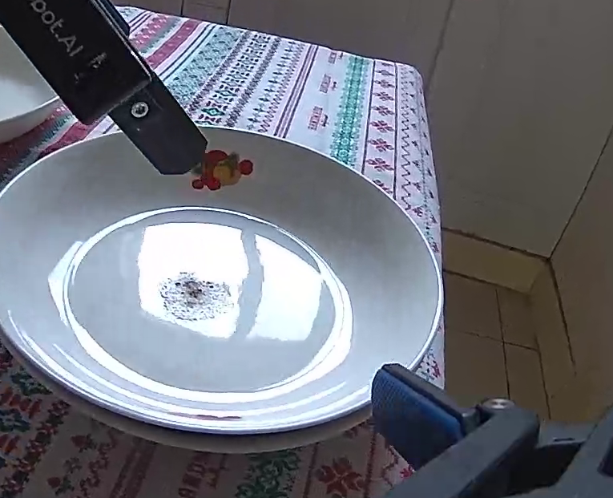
From the camera's viewpoint, the farther of the spot at pixel [32, 321] and the spot at pixel [554, 245] is the spot at pixel [554, 245].
Between the spot at pixel [324, 25] and the spot at pixel [92, 146], the greater distance from the camera belongs to the spot at pixel [324, 25].
Looking at the spot at pixel [607, 43] and the spot at pixel [62, 309], the camera sits closer to the spot at pixel [62, 309].
The 3D distance between the spot at pixel [607, 43] and the spot at pixel [324, 25] comes to 523 mm.
The spot at pixel [32, 321] and the spot at pixel [233, 118] sit about 240 mm from each other.
The spot at pixel [92, 146] and the spot at pixel [62, 309] sit about 87 mm from each other.
